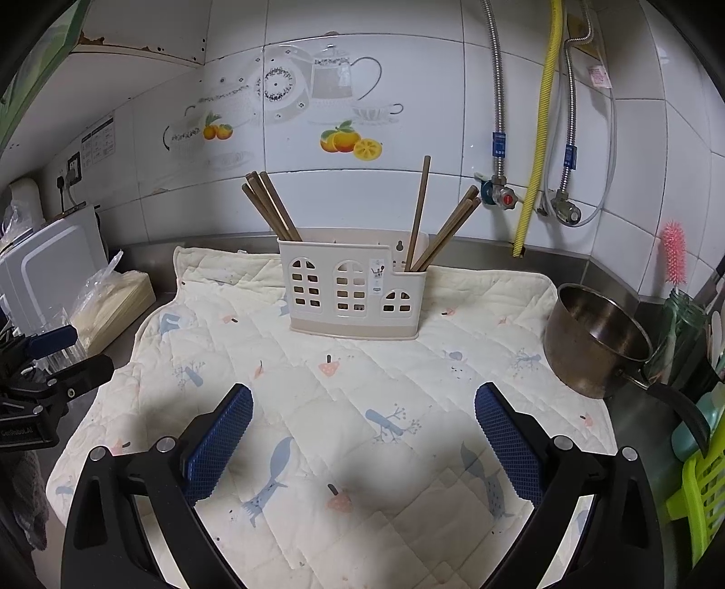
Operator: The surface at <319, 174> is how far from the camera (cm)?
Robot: 42.4cm.
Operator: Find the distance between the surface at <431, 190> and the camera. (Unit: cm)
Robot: 42.6cm.
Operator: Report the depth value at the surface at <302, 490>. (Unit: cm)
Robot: 20.9cm.
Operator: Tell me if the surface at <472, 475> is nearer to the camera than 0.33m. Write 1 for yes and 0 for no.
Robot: 1
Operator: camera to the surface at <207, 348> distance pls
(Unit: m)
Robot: 0.369m.
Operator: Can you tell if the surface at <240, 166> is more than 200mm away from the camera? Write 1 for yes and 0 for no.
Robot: 1
